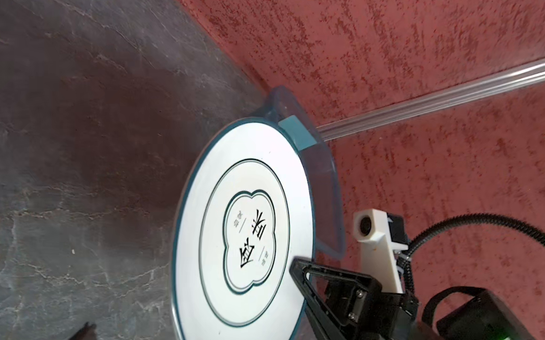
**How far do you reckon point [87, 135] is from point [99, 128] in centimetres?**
1.6 centimetres

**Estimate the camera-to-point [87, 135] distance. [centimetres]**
28.8 centimetres

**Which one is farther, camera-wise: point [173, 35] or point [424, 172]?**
point [424, 172]

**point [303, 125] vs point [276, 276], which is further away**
point [303, 125]

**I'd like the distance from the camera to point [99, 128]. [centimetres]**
30.1 centimetres

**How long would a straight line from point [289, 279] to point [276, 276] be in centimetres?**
2.1 centimetres

